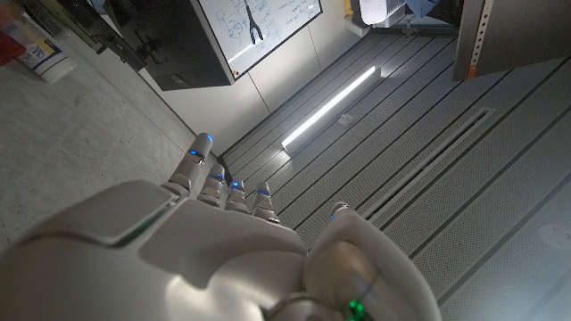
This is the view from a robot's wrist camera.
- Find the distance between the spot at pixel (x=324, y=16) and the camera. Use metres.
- Roughly 2.27 meters.
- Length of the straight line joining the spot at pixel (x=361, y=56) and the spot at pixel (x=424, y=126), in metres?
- Roughly 1.32 meters.
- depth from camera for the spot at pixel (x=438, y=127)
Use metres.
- Roughly 1.45 meters.
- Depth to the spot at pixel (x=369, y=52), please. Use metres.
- Roughly 2.41 meters.
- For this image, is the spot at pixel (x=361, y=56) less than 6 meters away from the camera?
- Yep.
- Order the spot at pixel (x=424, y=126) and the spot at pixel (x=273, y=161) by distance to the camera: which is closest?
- The spot at pixel (x=424, y=126).
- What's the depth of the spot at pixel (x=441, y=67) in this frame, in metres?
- Roughly 1.77 meters.
